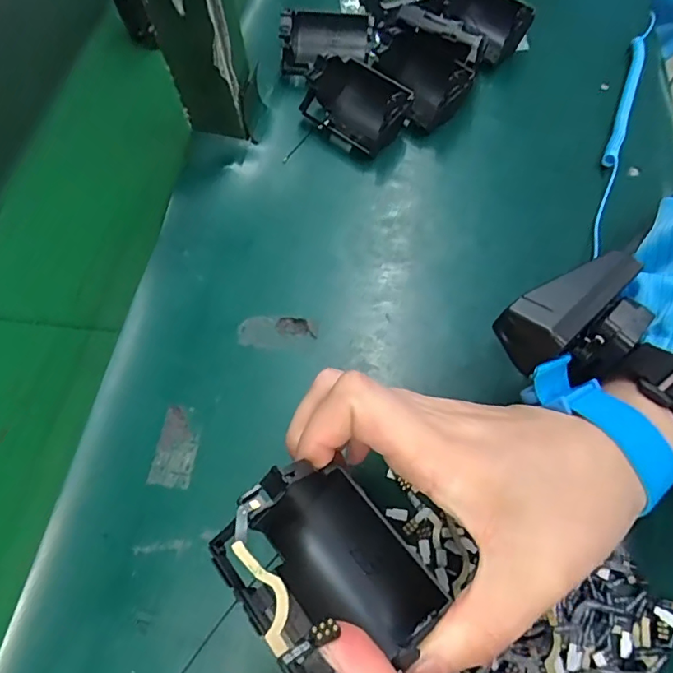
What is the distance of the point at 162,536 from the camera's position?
0.854 ft

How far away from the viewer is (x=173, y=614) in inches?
9.67

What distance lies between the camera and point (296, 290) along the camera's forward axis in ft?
1.068

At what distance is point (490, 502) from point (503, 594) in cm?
2.8

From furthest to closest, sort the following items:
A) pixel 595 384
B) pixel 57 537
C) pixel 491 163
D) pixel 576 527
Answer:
pixel 491 163 → pixel 57 537 → pixel 595 384 → pixel 576 527

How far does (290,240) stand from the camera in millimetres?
347

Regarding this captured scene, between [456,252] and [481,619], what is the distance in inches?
9.19

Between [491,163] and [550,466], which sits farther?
[491,163]

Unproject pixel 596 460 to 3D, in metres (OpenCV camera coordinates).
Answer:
(0.096, 0.045, 0.188)

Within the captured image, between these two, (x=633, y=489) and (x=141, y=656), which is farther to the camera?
(x=141, y=656)

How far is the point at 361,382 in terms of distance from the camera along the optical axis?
0.599ft

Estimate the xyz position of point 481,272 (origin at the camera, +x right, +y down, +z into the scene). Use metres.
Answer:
(0.095, -0.042, 0.335)

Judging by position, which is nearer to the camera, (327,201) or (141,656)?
(141,656)

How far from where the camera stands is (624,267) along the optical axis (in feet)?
0.766

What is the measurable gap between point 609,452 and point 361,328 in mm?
158

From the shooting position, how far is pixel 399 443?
176 millimetres

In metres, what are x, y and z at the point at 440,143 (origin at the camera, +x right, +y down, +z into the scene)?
(0.079, -0.146, 0.385)

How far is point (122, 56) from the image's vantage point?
46.4 centimetres

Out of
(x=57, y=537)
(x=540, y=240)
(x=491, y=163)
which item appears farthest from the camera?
(x=491, y=163)

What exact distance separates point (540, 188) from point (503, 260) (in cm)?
7.5

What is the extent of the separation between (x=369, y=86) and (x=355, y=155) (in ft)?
0.180

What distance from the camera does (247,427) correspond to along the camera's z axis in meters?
0.287

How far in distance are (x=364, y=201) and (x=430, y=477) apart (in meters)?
0.237
